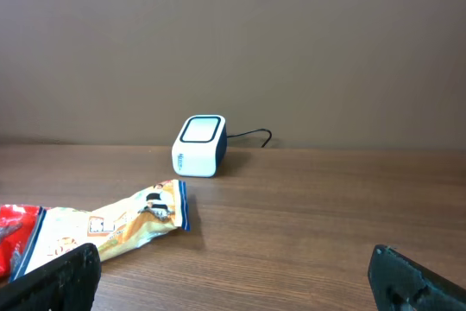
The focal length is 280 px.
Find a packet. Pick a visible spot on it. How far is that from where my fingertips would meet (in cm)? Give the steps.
Where the fingertips would meet: pixel (233, 257), depth ≈ 9.5 cm
Packet: pixel (121, 225), depth ≈ 35.8 cm
Forward = object depth - fingertip depth = 35.8 - 9.5 = 26.3 cm
Right of the fingertips ≈ -14.5 cm
Down from the fingertips ≈ 5.6 cm
Total distance = √(forward² + right² + down²) = √(26.3² + (-14.5)² + 5.6²) = 30.5 cm
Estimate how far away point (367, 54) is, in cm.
51.6
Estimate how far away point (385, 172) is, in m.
0.49
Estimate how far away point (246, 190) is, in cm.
48.2
